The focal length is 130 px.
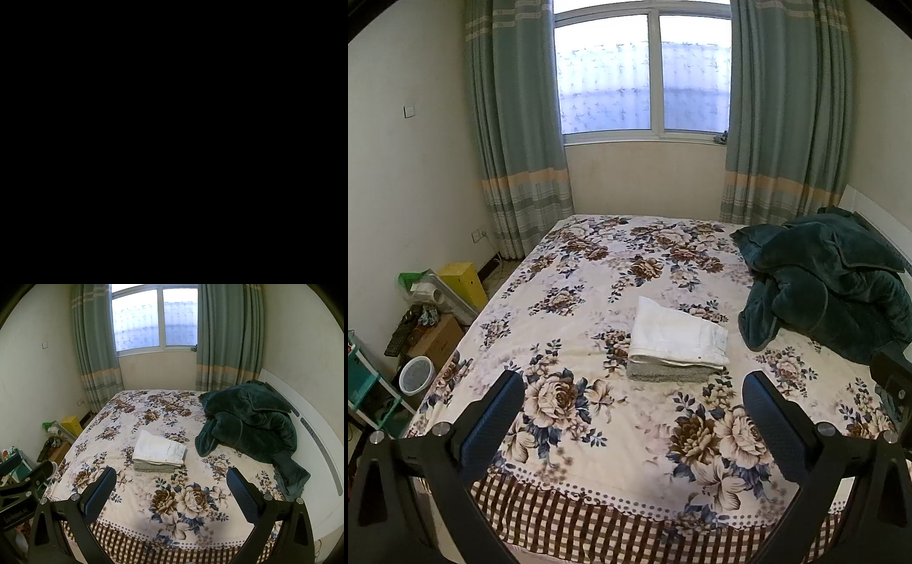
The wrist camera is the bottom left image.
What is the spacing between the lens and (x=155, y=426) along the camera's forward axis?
3.617 ft

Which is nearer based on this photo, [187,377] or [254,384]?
[254,384]

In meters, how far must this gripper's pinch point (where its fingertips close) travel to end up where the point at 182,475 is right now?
0.67

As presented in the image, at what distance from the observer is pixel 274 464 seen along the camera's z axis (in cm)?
72.6

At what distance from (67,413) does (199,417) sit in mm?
1962

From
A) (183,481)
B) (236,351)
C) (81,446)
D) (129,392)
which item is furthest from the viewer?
(129,392)

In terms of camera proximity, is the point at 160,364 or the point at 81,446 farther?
the point at 160,364

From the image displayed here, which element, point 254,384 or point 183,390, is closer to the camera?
point 254,384

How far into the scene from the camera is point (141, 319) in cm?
137.8

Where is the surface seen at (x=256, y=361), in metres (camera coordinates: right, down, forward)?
(1.122, -0.897, 1.288)

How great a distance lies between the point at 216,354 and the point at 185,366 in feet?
1.49

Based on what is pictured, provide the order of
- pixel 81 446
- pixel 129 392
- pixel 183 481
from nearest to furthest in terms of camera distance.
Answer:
pixel 183 481
pixel 81 446
pixel 129 392

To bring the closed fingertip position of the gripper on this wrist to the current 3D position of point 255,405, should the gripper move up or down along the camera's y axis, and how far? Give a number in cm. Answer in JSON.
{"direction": "up", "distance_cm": 20.3}

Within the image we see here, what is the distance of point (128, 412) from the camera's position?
129.6cm

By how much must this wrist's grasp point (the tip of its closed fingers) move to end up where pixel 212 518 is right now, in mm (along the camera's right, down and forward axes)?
(208, 416, 402)

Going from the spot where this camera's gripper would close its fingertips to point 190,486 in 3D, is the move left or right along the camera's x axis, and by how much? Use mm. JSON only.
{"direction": "right", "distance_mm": 105}

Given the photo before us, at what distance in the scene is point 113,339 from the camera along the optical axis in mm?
1411

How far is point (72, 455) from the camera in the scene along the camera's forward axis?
2.849 feet

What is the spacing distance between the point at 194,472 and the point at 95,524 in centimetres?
67.2

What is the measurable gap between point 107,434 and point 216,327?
1663mm

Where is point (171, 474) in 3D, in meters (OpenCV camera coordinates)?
(-0.001, 0.274, 0.758)

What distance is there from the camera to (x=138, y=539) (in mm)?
448

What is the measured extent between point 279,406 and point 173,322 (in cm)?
167.0

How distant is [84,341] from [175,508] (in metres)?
2.30

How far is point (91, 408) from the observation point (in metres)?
2.12

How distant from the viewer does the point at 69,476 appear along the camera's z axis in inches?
27.39

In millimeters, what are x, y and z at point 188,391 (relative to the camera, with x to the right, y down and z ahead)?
(215, -462, 1576)
